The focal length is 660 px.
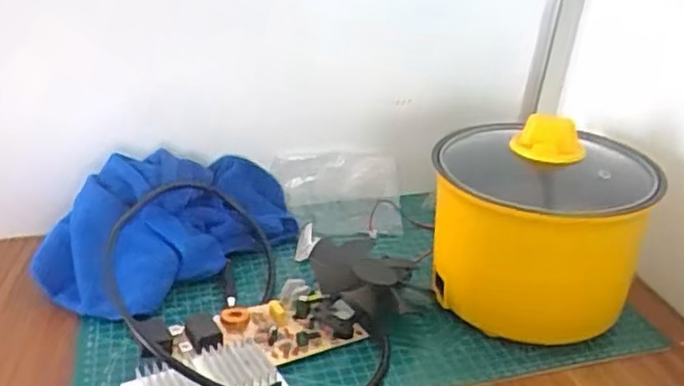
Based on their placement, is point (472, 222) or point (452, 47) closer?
point (472, 222)

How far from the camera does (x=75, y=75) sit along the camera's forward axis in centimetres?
99.1

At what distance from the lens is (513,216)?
0.47 m

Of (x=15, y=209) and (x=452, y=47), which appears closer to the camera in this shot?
(x=452, y=47)

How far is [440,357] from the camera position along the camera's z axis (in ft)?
1.67

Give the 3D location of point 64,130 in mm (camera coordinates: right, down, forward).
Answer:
(-499, -112, 1192)

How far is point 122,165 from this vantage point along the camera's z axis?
0.58 m

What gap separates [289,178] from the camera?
0.73 m

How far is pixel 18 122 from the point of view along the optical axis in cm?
116.8

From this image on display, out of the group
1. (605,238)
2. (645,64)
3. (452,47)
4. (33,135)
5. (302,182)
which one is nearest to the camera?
(605,238)

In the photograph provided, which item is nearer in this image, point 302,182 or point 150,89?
point 302,182

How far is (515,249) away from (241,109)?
0.62 m

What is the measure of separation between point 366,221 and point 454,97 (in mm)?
172

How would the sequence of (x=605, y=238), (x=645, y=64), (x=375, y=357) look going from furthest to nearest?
(x=645, y=64)
(x=375, y=357)
(x=605, y=238)

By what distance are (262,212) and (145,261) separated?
0.425ft

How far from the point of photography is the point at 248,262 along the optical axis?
61.6 centimetres

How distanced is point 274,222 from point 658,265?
0.37 m

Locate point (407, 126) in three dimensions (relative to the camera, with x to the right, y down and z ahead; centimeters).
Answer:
(8.2, -8.3, 82.6)

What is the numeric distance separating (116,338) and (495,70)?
43.3 cm

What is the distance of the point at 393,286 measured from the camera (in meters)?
0.54

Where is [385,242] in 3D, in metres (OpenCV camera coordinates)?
(0.043, 0.049, 0.668)

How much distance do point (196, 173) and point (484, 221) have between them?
29.4 centimetres

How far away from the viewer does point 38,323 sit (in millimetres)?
541
